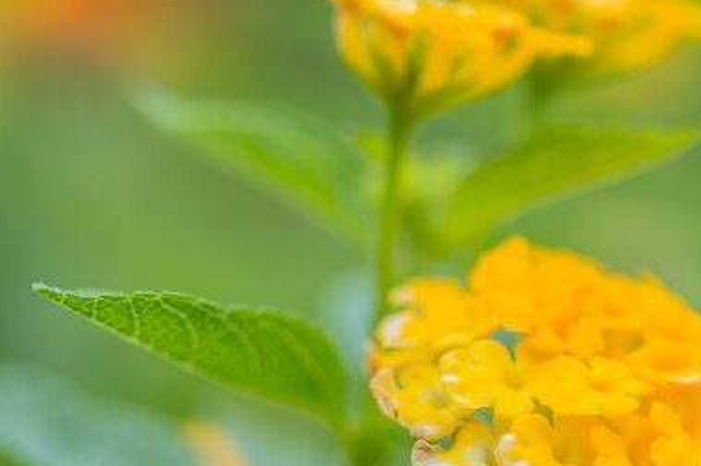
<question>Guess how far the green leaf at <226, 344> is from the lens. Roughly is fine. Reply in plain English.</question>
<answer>From where the picture was taken, the green leaf at <226, 344> is about 20 cm away.</answer>
